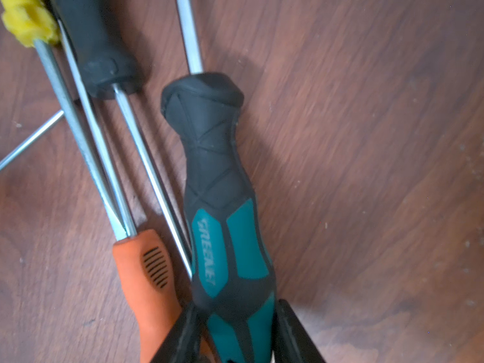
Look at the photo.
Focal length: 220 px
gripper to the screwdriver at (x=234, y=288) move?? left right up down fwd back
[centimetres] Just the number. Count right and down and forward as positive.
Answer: [-0.2, -2.7, -1.0]
